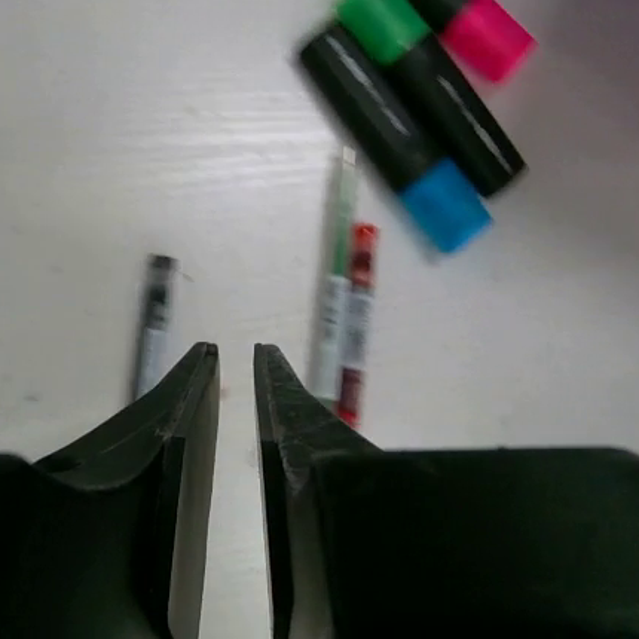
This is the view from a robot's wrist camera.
> How far does the hand have to reach forward to get level with the pink cap located at x=483, y=36 in inches?
Roughly 5.9in ahead of the tips.
> L/R offset to the green cap located at x=375, y=11 from the tips in inches?
I'd say 2.1in right.
> How far ahead along the tool axis is the green cap located at x=375, y=11 from the TCP in inches?
5.9in.
> distance left right from fingers to the pink cap located at x=483, y=36 in inches?
3.9in right.
